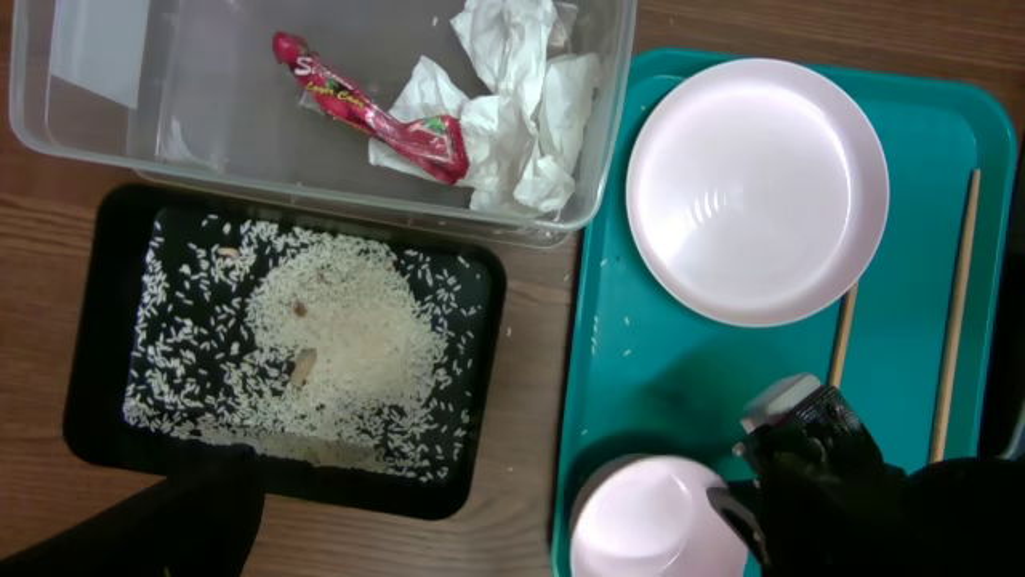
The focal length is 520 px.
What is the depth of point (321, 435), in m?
0.377
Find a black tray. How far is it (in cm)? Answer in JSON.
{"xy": [108, 443], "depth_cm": 37.0}
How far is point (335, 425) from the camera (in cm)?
37.7
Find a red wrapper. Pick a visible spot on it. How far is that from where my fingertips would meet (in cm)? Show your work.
Where the fingertips would meet: at (509, 474), depth ≈ 9.5 cm
Red wrapper: at (425, 138), depth ≈ 34.2 cm
Ahead = object depth - fingertip depth = 34.2 - 9.5 = 24.7 cm
Right of the fingertips ≈ -5.8 cm
Down from the fingertips ≈ -13.3 cm
Straight-line distance = sqrt(ahead^2 + right^2 + down^2) = sqrt(24.7^2 + (-5.8)^2 + (-13.3)^2) = 28.6 cm
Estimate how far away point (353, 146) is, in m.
0.374
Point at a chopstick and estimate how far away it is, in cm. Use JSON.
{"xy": [955, 321], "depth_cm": 38.5}
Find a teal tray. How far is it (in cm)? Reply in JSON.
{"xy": [657, 399], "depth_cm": 38.5}
